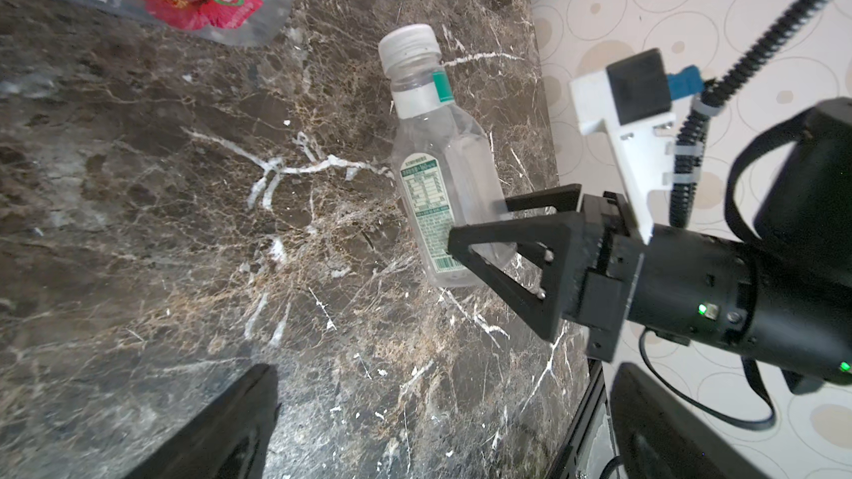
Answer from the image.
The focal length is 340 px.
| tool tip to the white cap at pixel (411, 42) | 18.3 cm |
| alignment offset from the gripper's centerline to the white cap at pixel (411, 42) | left: 1.7 cm, then up: 7.1 cm |
